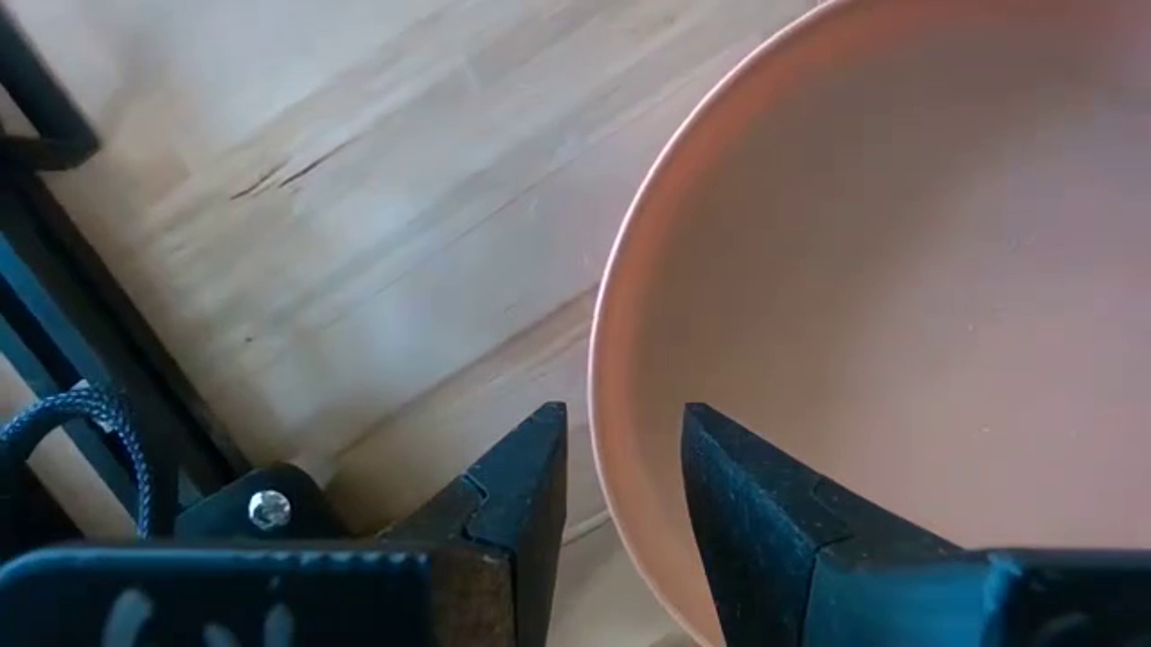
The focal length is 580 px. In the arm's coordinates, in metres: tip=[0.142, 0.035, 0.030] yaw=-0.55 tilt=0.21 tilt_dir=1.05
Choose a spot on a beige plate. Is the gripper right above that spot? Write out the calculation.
Beige plate: pixel (876, 286)
Where the gripper would land: (620, 382)
Offset right in the picture ≈ 0.067 m
Offset up in the picture ≈ 0.023 m
Picture right, in the arm's axes = (cos(yaw), sin(yaw)) = (cos(-0.55), sin(-0.55)) = (0.853, -0.523)
Picture up, in the arm's axes = (-sin(yaw), cos(yaw)) = (0.523, 0.853)
Move = offset right * picture right + offset up * picture up = 0.067 * (0.853, -0.523) + 0.023 * (0.523, 0.853) = (0.069, -0.015) m
New position = tip + move = (0.142, 0.035) + (0.069, -0.015) = (0.211, 0.020) m
Length of the move = sqrt(0.069^2 + (-0.015)^2) = 0.071 m
Lined up (within 0.02 m)? 0.071 >= 0.02, so no
